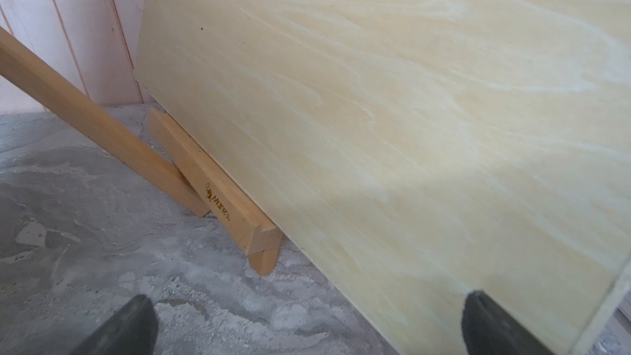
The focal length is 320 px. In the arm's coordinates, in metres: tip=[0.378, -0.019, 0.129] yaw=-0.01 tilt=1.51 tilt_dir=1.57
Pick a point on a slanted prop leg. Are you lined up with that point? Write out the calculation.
Slanted prop leg: pixel (46, 86)
Where the gripper would land if lowered straight down: below the picture
Offset right in the picture ≈ -0.162 m
Offset up in the picture ≈ 0.122 m
Picture right, in the arm's axes = (cos(yaw), sin(yaw)) = (cos(-0.01), sin(-0.01)) = (1.000, -0.010)
Picture up, in the arm's axes = (-sin(yaw), cos(yaw)) = (0.010, 1.000)
Move = offset right * picture right + offset up * picture up = -0.162 * (1.000, -0.010) + 0.122 * (0.010, 1.000) = (-0.161, 0.124) m
New position = tip + move = (0.378, -0.019) + (-0.161, 0.124) = (0.217, 0.105) m
Distance to move = sqrt((-0.161)^2 + 0.124^2) = 0.203 m
Lined up (within 0.02 m)? 0.203 >= 0.02, so no
